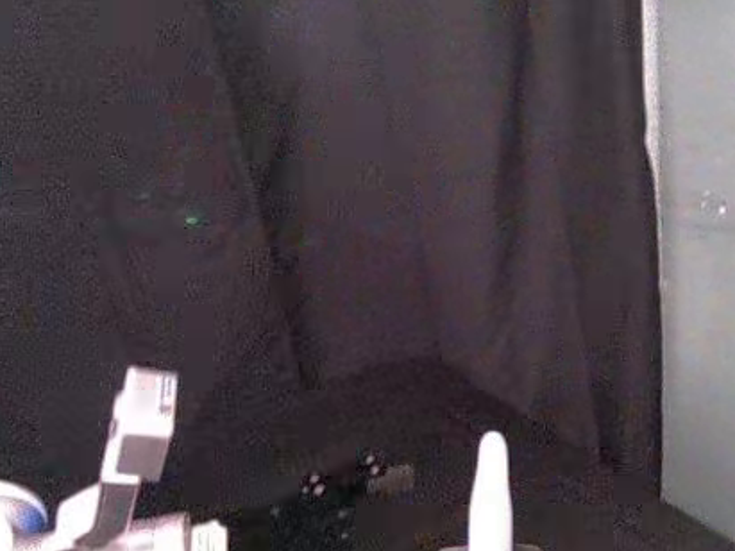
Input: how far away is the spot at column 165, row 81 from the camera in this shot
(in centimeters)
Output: 78.3 centimeters from the camera.
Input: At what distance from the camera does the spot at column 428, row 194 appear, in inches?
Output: The camera is 35.3 inches from the spot at column 428, row 194.
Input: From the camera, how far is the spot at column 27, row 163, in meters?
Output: I'd say 0.768 meters.
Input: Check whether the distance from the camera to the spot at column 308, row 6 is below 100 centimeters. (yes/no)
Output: Yes
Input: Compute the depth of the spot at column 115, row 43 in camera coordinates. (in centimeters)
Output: The depth is 76.0 centimeters.
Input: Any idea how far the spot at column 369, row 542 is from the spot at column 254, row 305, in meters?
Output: Around 0.359 meters, point to point.
